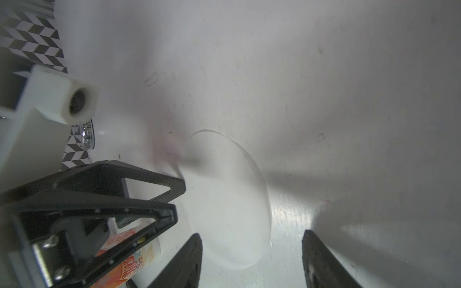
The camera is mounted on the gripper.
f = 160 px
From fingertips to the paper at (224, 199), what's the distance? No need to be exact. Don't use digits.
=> five centimetres
